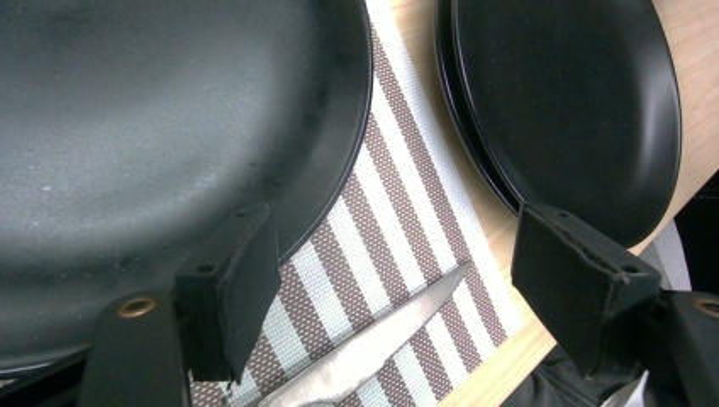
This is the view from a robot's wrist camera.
From the camera's point of view, which is nearer: point (621, 272) or point (61, 219)? point (621, 272)
Depth reading at the black plate at (153, 128) in millimetres? Just the number. 130
How far does the camera sit from the striped placemat at (407, 221) in millimetres? Just the number. 186
What's the as-the-crow-flies distance from the striped placemat at (407, 221) to the black plate at (153, 128) in millimetres? Just the number. 118
what's the real distance point (621, 272) to point (585, 175)
Use millimetres. Just the number. 192
